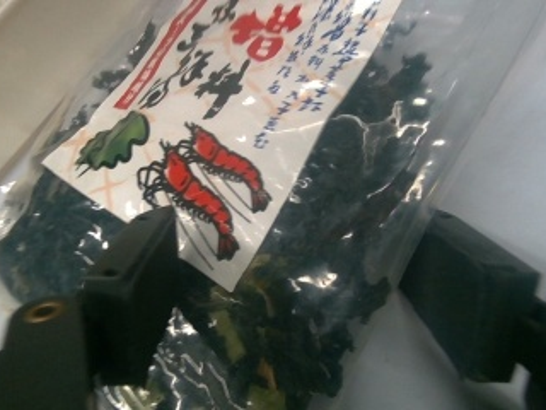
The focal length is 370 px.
At which pixel can you see the bag, and how far away, in centimeters?
Answer:
x=306, y=197, 9 centimeters
Quick check: how far is the point at x=514, y=41 from the point at x=328, y=110? A rough figure will do.
Answer:
7 centimeters.
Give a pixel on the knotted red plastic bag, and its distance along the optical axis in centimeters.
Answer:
No knotted red plastic bag in view, so I can't say.
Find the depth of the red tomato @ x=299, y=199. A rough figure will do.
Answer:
I can't spot any red tomato.
